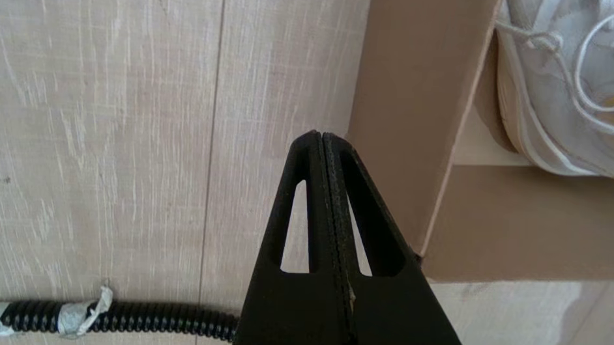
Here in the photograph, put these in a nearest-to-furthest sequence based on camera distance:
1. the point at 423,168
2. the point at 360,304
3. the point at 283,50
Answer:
the point at 360,304 → the point at 423,168 → the point at 283,50

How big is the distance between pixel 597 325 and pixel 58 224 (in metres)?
0.485

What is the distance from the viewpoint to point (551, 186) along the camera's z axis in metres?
0.268

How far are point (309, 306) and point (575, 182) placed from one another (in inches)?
10.28

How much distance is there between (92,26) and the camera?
0.732 feet

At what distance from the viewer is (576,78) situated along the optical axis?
0.718 feet

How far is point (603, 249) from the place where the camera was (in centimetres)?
21.6

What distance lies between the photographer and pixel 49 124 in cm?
24.5

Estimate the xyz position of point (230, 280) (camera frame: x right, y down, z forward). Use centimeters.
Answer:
(-5.9, 8.2, 32.2)

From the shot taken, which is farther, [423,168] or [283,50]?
[283,50]

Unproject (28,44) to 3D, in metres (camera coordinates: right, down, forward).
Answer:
(-0.154, -0.071, 0.222)

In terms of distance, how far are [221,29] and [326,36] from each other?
61mm

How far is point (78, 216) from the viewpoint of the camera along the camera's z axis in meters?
0.282

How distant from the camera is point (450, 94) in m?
0.160

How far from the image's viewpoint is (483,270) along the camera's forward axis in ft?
0.635

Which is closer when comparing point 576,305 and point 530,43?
point 530,43

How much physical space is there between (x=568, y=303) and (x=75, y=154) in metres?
0.428
